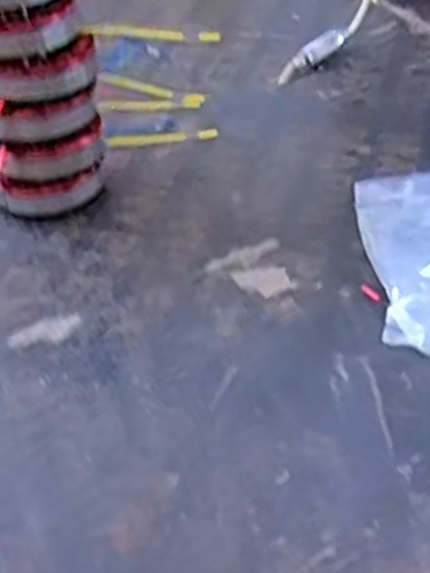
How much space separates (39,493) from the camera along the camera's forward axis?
1.486 ft

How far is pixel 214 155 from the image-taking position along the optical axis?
69.9cm

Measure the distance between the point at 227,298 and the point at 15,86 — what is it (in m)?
0.200

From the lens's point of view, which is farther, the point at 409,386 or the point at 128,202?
the point at 128,202

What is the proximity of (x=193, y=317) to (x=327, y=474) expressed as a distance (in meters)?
0.146

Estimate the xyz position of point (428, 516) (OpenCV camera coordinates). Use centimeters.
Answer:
(10.7, 11.5, 42.6)

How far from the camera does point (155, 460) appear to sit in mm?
467

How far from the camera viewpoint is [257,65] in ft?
2.649

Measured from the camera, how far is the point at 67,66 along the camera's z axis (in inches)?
22.76

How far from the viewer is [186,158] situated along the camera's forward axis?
0.697m

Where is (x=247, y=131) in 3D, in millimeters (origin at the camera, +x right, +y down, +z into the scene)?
(28, -133, 724)

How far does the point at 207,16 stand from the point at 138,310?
46.4 cm

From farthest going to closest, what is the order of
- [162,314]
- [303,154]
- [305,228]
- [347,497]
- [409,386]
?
1. [303,154]
2. [305,228]
3. [162,314]
4. [409,386]
5. [347,497]

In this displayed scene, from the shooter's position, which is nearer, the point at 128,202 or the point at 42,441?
the point at 42,441

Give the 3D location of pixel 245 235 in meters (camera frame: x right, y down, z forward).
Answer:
(0.022, -0.037, 0.615)

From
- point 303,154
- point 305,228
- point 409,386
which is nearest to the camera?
point 409,386

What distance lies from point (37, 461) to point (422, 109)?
1.490 ft

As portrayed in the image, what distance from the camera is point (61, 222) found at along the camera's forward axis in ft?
2.103

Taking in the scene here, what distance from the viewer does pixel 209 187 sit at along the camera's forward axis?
66.4 cm

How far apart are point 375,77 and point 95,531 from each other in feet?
1.660

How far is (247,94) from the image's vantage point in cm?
77.3

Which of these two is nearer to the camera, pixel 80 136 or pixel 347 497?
pixel 347 497

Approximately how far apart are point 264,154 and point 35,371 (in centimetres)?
27.9
